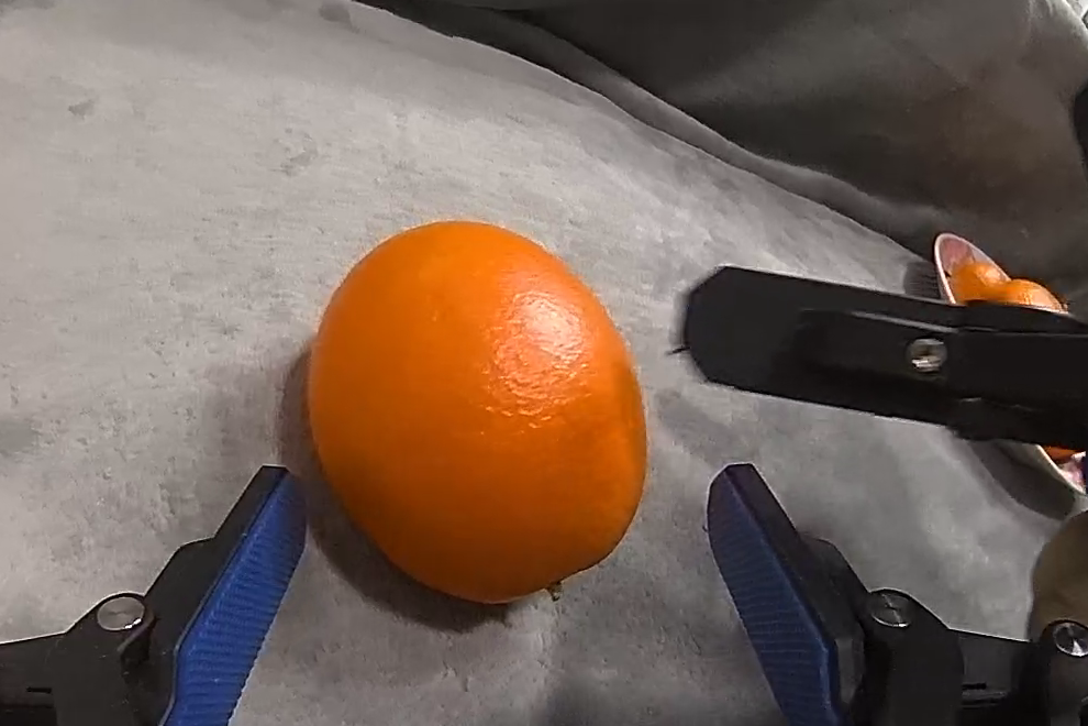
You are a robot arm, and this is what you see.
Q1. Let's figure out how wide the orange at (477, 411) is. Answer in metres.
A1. 0.059

